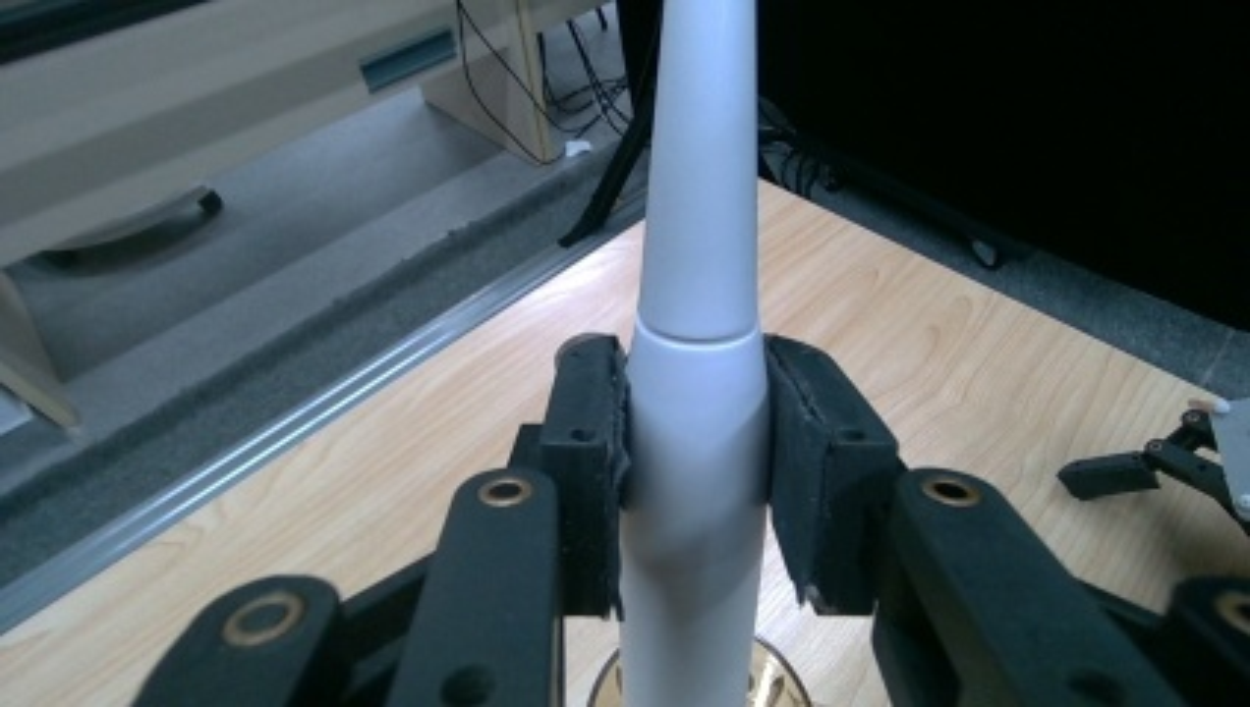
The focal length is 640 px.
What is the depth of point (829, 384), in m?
0.088
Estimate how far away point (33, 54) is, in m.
0.949
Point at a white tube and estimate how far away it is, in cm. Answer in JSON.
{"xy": [691, 522], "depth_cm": 9.4}
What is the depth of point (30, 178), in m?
1.030
